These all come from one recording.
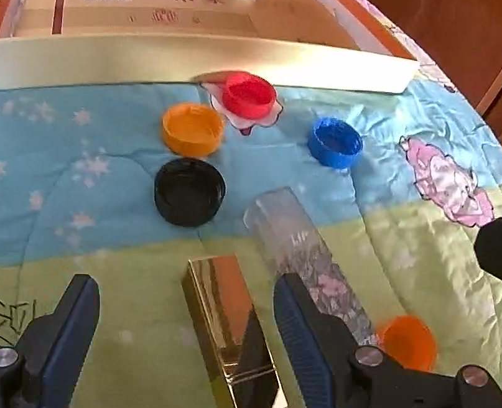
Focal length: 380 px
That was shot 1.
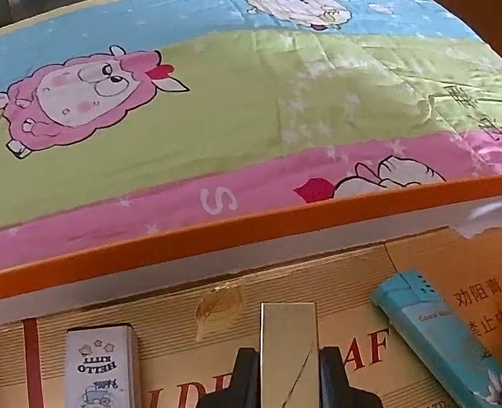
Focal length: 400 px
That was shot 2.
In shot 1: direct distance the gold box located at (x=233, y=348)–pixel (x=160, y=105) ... 14cm
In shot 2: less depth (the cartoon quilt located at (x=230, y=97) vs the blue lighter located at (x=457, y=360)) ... the blue lighter
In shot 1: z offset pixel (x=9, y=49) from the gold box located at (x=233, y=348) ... 3cm
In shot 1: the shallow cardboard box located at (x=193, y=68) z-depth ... 21cm
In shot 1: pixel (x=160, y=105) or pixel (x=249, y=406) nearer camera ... pixel (x=249, y=406)
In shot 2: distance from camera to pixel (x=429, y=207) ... 15cm
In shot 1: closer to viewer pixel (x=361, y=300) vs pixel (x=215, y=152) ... pixel (x=361, y=300)
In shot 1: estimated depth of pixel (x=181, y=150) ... 18cm
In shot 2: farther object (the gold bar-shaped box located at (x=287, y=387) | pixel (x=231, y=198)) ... pixel (x=231, y=198)
